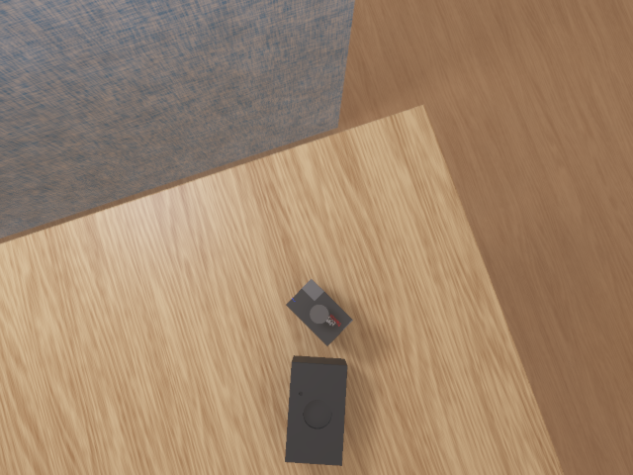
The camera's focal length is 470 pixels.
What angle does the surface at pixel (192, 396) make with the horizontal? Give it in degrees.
0
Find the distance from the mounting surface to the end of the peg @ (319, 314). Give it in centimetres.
2.0
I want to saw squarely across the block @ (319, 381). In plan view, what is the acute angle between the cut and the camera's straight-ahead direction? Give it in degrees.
86
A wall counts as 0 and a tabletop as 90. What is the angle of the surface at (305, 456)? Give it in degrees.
90
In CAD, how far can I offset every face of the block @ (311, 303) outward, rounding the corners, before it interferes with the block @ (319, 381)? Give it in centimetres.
2.3
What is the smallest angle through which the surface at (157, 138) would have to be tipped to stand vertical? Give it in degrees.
0
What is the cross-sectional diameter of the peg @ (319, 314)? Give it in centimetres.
2.2
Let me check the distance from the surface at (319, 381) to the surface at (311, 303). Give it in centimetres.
9.7
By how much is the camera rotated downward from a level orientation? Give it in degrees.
84
